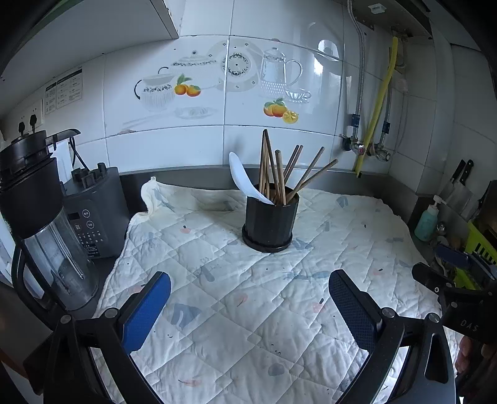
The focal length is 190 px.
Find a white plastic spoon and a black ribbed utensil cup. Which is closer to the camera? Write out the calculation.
White plastic spoon: pixel (239, 174), depth: about 30.4 cm
Black ribbed utensil cup: pixel (266, 230), depth: about 36.5 cm
Depths: 30.4 < 36.5
Closer: white plastic spoon
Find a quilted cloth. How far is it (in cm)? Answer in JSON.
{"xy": [249, 326], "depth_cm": 24.4}
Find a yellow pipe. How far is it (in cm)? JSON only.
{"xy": [371, 126], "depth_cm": 46.5}
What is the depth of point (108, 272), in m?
0.291
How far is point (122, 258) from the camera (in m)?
0.319
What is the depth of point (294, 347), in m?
0.215
